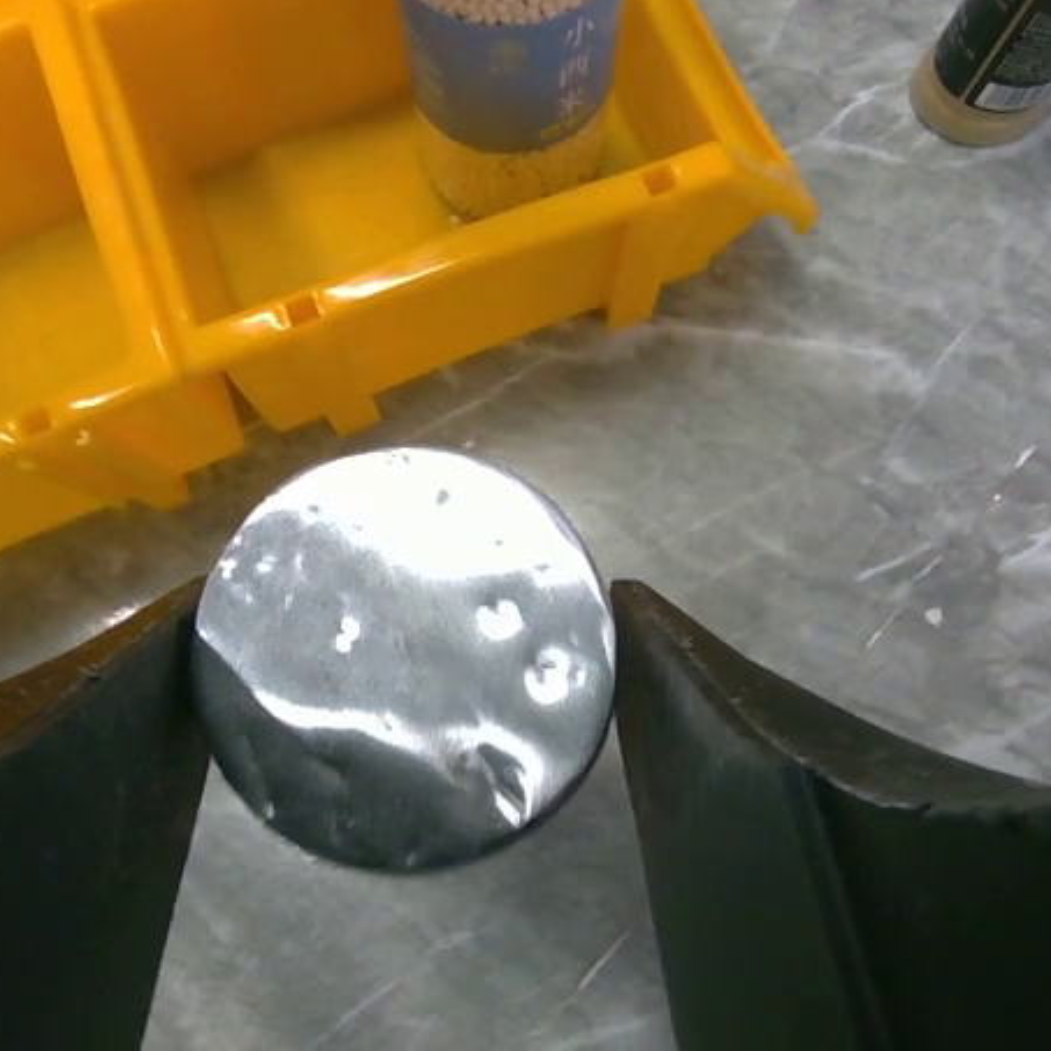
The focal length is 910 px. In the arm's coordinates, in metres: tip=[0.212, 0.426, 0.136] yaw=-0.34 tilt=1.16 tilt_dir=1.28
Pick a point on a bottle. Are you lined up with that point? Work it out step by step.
Bottle: at (509, 17)
Spot straight below the gripper: (414, 603)
Offset right in the image: about 0.016 m
Offset up in the image: about 0.138 m
Image right, in the arm's axes = (cos(yaw), sin(yaw)) = (cos(-0.34), sin(-0.34)) = (0.943, -0.333)
Image up, in the arm's axes = (-sin(yaw), cos(yaw)) = (0.333, 0.943)
Move = offset right * image right + offset up * image up = 0.016 * (0.943, -0.333) + 0.138 * (0.333, 0.943) = (0.061, 0.125) m
Target = tip + move = (0.212, 0.426) + (0.061, 0.125) = (0.273, 0.551) m
Distance to move = sqrt(0.061^2 + 0.125^2) = 0.139 m
Lined up (within 0.02 m)? 0.139 >= 0.02, so no
